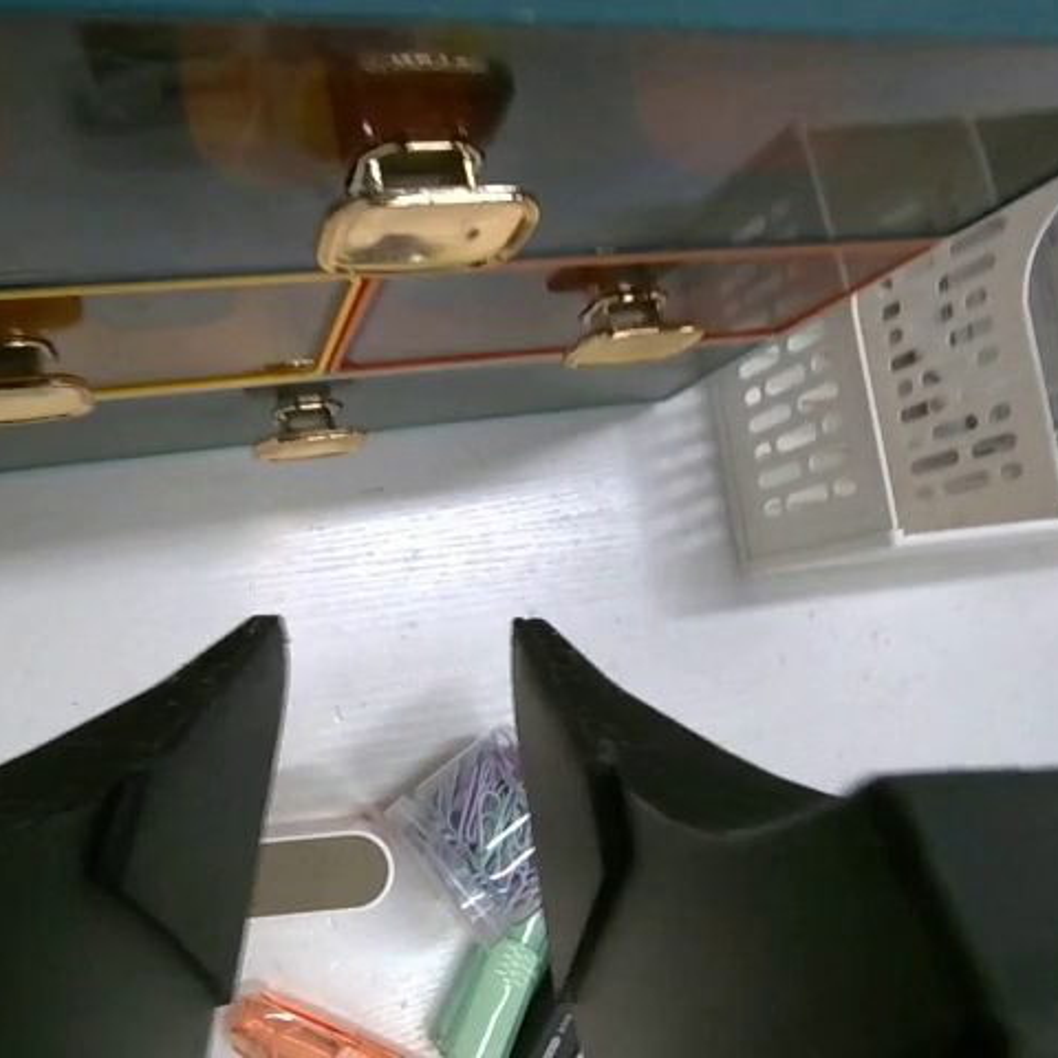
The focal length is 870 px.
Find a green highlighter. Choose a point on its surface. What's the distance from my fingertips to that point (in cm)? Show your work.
Where the fingertips would meet: pixel (391, 635), depth ≈ 14.9 cm
Green highlighter: pixel (479, 1019), depth ≈ 31.4 cm
Forward = object depth - fingertip depth = 31.4 - 14.9 = 16.5 cm
Right of the fingertips ≈ 2.6 cm
Down from the fingertips ≈ 15.9 cm
Total distance = √(forward² + right² + down²) = √(16.5² + 2.6² + 15.9²) = 23.1 cm
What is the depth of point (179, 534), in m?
0.322
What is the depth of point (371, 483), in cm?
34.4
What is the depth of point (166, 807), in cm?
8.6
